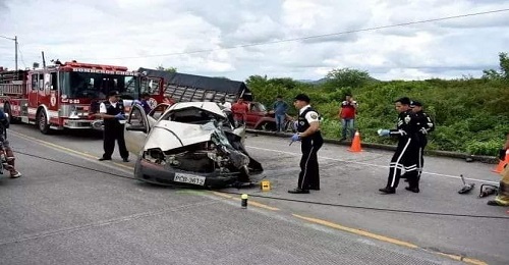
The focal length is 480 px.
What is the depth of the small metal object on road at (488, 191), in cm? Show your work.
Endpoints: (479, 190), (498, 190)
Physical size ~ 30.6 cm
Apparent size = 498 - 479 = 19 px
Depth = focal length * physical size / apparent size = 480 * 30.6 / 19 = 773.1 cm
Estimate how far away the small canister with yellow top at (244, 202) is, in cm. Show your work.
Endpoints: (244, 193), (244, 208)
Physical size ~ 19.7 cm
Apparent size = 208 - 193 = 15 px
Depth = focal length * physical size / apparent size = 480 * 19.7 / 15 = 630.4 cm
